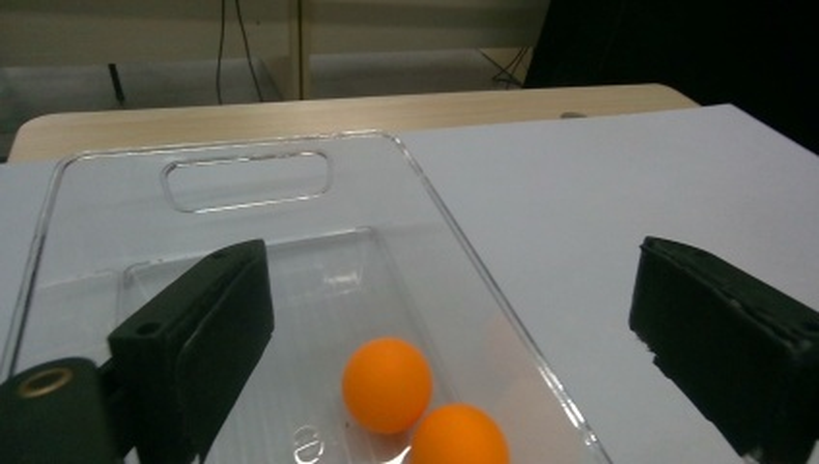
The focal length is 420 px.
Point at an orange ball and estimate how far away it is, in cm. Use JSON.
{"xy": [387, 372], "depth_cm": 17.7}
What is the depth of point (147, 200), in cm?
21.6
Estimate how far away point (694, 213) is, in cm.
37.4
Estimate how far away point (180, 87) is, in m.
1.569
